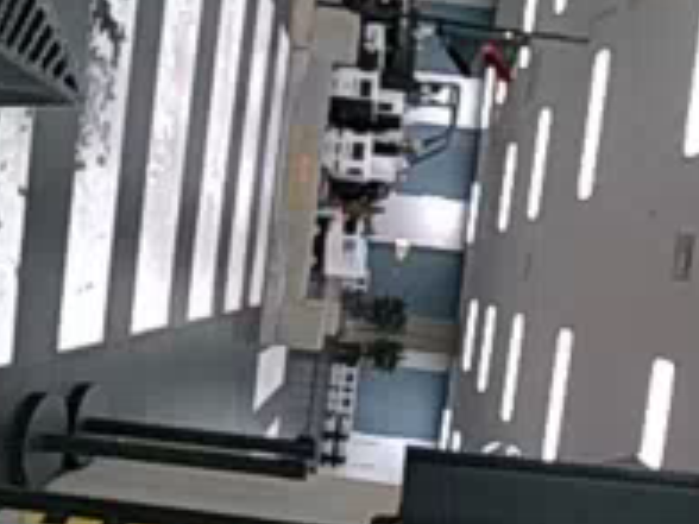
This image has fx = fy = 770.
Q: Camera-to-pixel 279,390 range?
A: around 8.67 meters
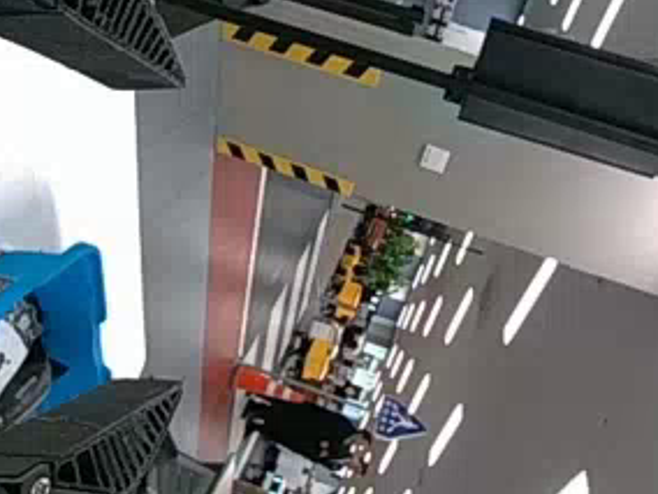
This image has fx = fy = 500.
Q: Camera-to-pixel 339,272 range?
A: around 7.59 meters
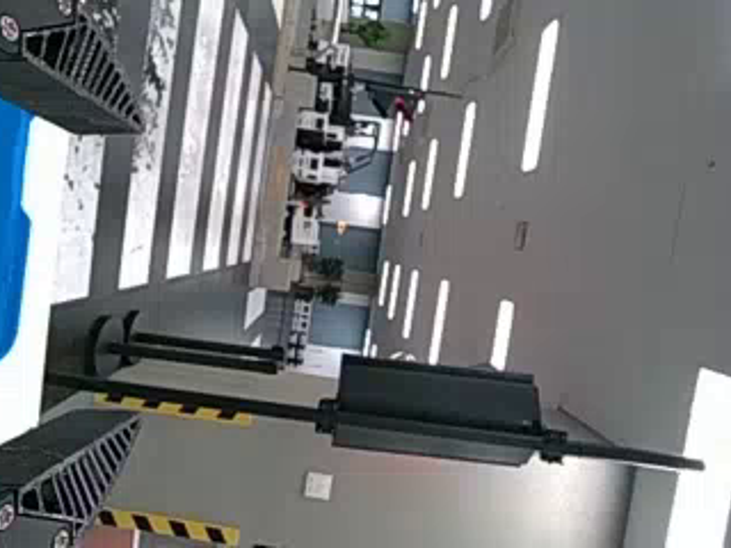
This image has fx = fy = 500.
Q: Camera-to-pixel 485,343 range?
A: around 4.90 meters
